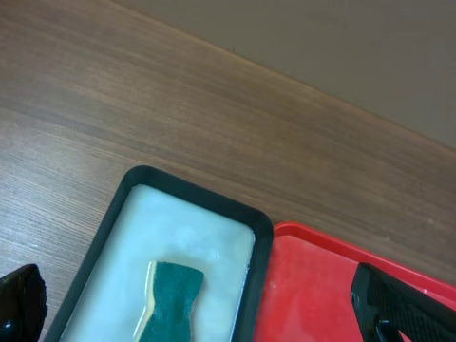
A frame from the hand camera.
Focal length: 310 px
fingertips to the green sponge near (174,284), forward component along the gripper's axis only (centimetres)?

16.8

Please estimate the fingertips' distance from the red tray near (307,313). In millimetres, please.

333

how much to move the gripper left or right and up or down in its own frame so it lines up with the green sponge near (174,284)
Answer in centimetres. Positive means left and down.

(2.6, 17.7)

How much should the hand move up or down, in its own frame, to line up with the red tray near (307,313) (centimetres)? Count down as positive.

24.4

